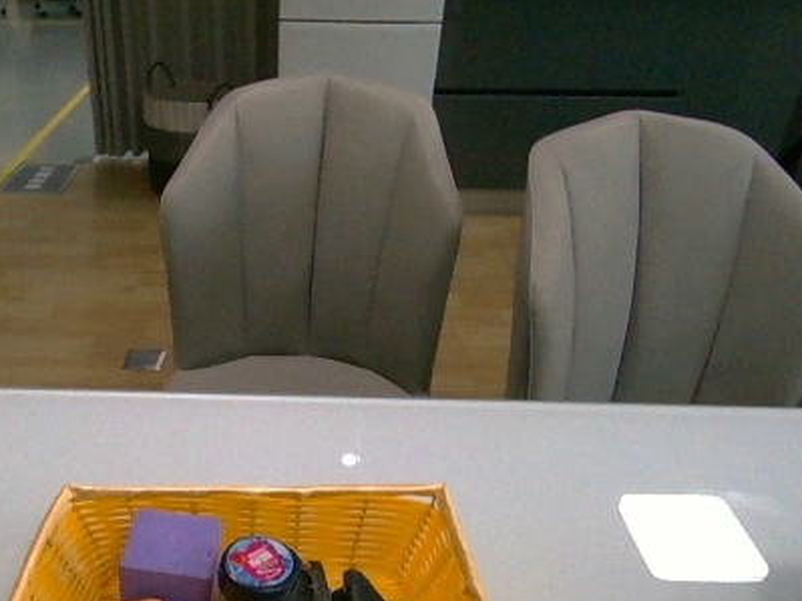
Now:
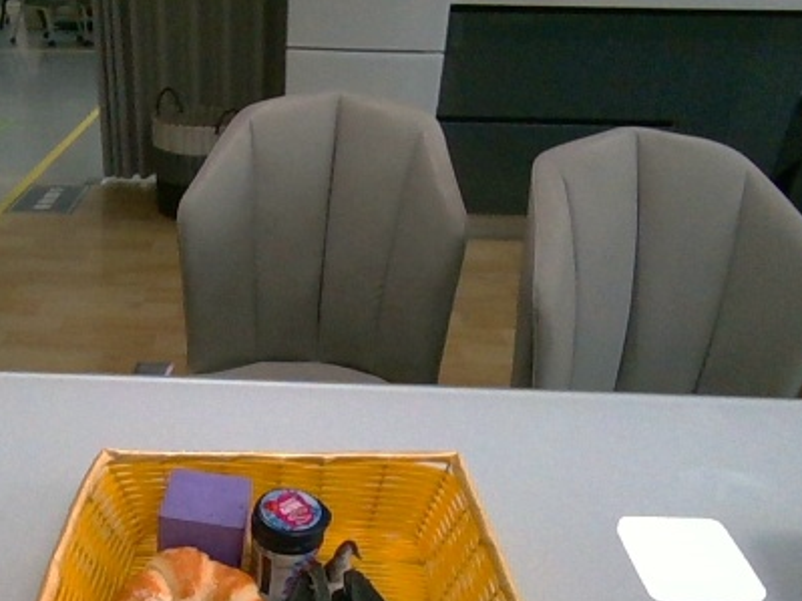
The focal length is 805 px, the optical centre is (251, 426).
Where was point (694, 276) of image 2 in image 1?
[699, 270]
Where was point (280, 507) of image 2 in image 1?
[249, 559]
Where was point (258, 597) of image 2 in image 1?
out of view
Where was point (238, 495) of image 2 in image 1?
[206, 539]
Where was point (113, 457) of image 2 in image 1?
[76, 493]
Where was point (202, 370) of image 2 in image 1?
[188, 368]
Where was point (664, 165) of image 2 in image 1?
[667, 152]
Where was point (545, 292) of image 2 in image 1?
[542, 290]
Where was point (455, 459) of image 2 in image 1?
[440, 492]
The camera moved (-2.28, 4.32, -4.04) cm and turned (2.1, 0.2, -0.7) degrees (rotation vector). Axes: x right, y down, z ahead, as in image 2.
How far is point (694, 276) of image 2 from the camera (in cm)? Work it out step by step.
Same point in image 1: (699, 270)
Lens distortion: small
With the camera's turn undone = (699, 270) rotated by (-2.1, -0.2, 0.7) degrees = (694, 306)
Disparity in y = 306 - 276 = 30 px
Pixels from centre = 306 - 426 = -120 px
Depth = (focal length * move down - pixels from centre * move ahead) / disparity = (805 * 4.32 - (-120) * (-4.04)) / 30 = (3477.6 - 484.8) / 30 = 2992.8 / 30 = 99.8 cm
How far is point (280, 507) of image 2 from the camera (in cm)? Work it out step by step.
Same point in image 1: (249, 559)
Lens distortion: small
With the camera's turn undone = (249, 559) rotated by (-2.1, -0.2, 0.7) degrees = (244, 589)
Disparity in y = 589 - 507 = 82 px
Pixels from centre = 589 - 426 = 163 px
Depth = (focal length * move down - pixels from centre * move ahead) / disparity = (805 * 4.32 - 163 * (-4.04)) / 82 = (3477.6 - (-658.52)) / 82 = 4136.12 / 82 = 50.4 cm
